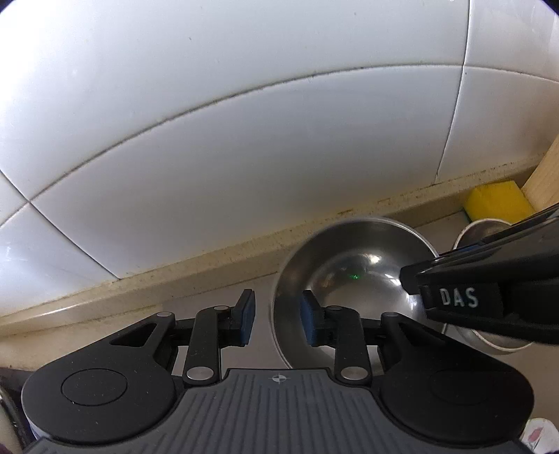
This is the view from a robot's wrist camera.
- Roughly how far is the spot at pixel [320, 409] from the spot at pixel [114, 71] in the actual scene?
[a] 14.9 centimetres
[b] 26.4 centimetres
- a
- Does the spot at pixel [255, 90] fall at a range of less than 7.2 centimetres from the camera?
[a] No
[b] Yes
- a
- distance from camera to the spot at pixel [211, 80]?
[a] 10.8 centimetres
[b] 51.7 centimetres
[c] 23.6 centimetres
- a
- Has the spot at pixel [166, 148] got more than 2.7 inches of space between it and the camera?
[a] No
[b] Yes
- b
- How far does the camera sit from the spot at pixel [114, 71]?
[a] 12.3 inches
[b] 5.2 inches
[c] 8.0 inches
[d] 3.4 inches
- d
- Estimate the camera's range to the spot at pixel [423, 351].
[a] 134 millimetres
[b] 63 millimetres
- b
